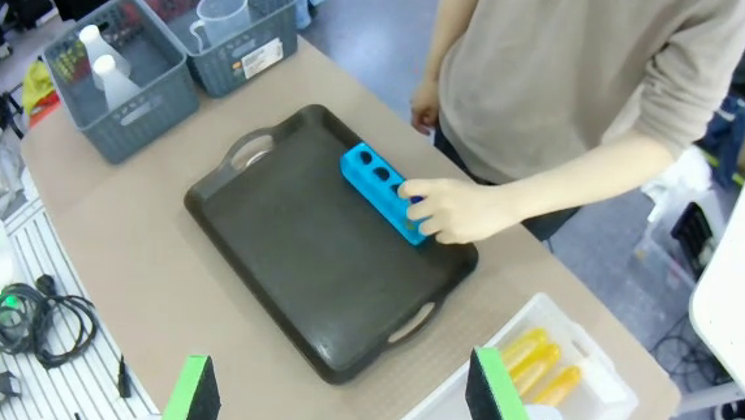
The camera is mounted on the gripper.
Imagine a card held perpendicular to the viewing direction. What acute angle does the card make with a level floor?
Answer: 27°
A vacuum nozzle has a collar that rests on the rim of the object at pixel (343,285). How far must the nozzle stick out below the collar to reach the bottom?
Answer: 2.2 centimetres
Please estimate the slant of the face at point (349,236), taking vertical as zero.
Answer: 90°
